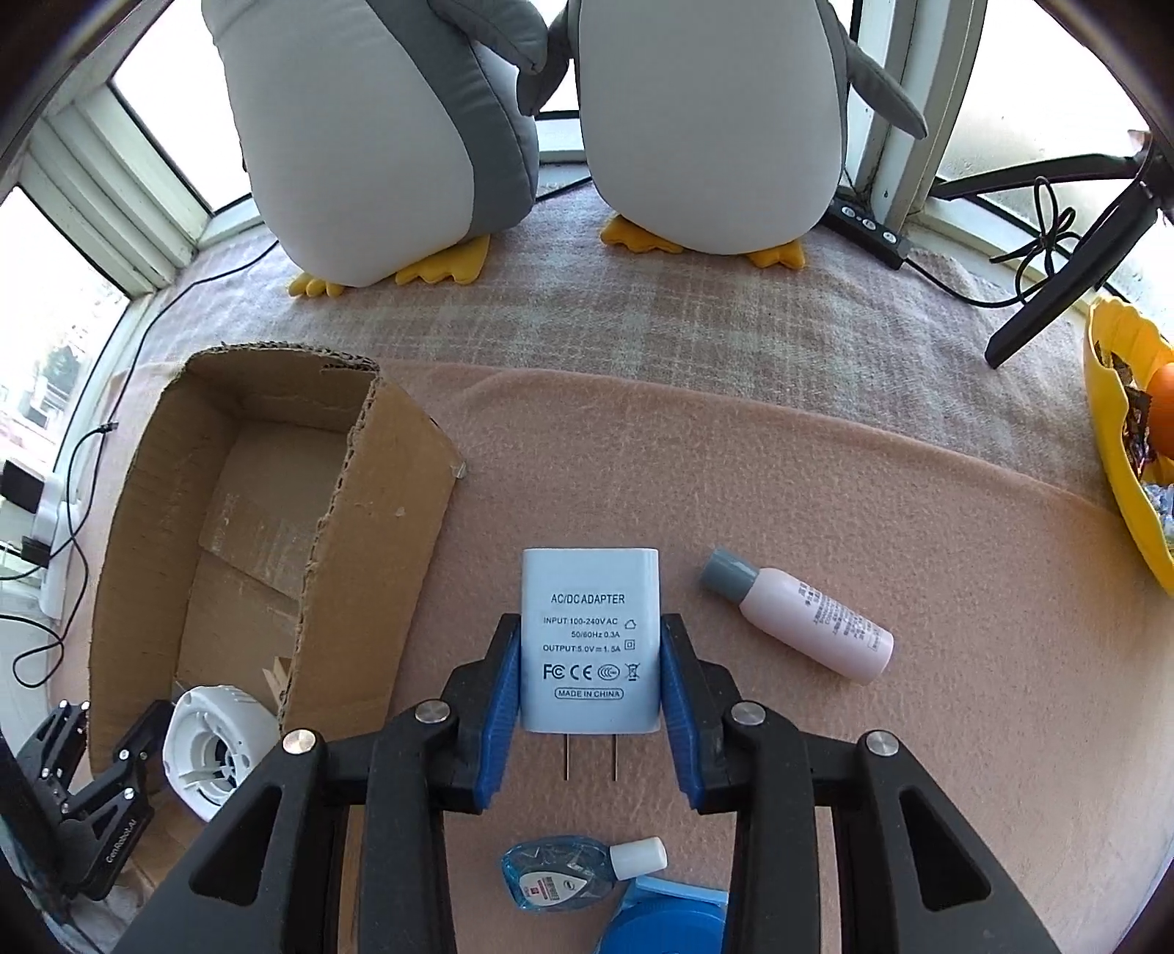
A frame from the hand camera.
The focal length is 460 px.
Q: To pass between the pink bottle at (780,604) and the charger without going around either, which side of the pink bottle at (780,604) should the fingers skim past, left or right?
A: left
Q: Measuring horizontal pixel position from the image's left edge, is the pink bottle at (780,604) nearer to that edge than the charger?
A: no
